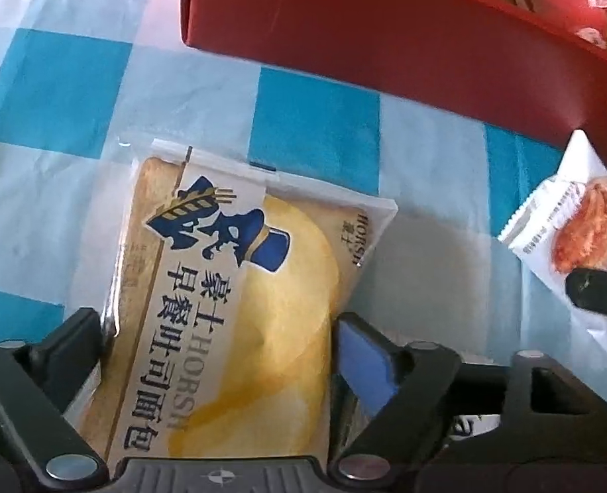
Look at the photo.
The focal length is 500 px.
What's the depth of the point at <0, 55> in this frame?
6.7 in
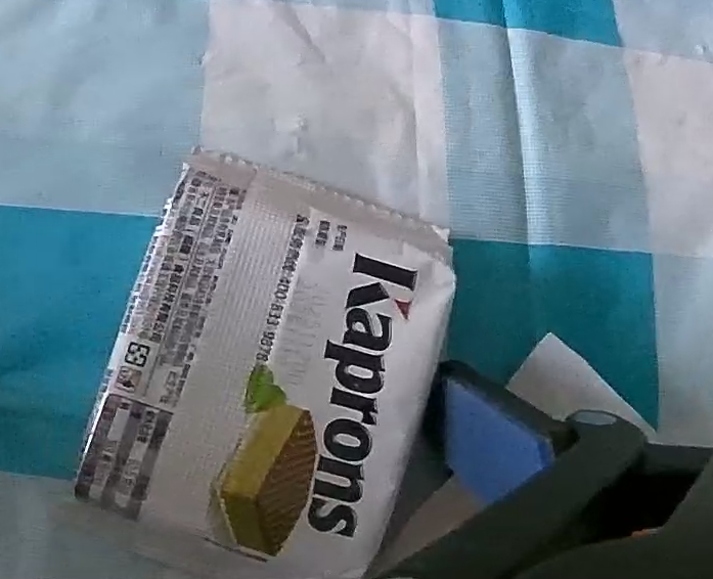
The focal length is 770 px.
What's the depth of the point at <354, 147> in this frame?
6.5 in
